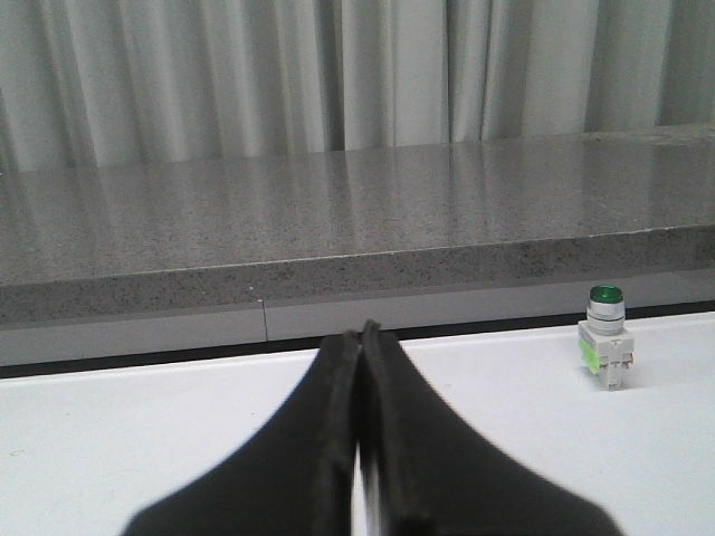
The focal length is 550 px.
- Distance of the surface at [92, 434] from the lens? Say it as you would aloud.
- forty-four centimetres
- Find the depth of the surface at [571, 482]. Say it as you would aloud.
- thirty-six centimetres
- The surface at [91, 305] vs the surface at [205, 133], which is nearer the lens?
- the surface at [91, 305]
